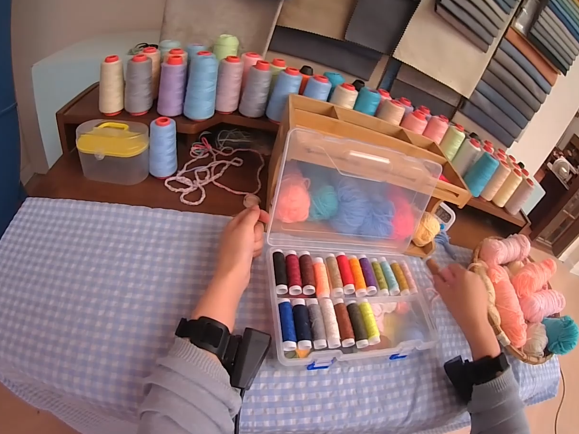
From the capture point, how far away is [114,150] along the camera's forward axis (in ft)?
1.359

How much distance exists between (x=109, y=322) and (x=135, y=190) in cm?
24.2

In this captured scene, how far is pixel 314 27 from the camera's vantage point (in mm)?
492

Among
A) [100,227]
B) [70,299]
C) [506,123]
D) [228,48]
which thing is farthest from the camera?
[506,123]

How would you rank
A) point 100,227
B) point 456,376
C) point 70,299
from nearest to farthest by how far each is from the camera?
1. point 70,299
2. point 456,376
3. point 100,227

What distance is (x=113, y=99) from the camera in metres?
0.427

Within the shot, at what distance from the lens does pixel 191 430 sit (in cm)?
20.3

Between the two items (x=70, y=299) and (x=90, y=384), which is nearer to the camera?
(x=90, y=384)

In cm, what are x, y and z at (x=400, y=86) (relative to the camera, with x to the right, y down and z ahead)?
(25.4, -31.0, 60.0)

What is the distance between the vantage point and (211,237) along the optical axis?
428 mm

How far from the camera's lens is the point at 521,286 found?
41.4cm

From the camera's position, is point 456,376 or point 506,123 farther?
point 506,123

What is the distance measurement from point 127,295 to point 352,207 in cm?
35.7

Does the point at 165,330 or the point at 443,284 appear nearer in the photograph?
the point at 165,330

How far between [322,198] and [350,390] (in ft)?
0.942

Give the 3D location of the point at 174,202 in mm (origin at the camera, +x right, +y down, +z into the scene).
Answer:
(-188, -27, 456)

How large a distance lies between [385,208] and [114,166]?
48.0cm

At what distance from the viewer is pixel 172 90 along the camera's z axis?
44.8 centimetres

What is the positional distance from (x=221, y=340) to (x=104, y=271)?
0.659 feet

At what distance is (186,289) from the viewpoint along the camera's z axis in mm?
361

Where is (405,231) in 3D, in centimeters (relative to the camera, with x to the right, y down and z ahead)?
(19.6, 2.2, 47.1)

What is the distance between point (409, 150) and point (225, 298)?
0.394m

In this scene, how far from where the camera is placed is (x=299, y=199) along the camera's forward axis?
1.442ft
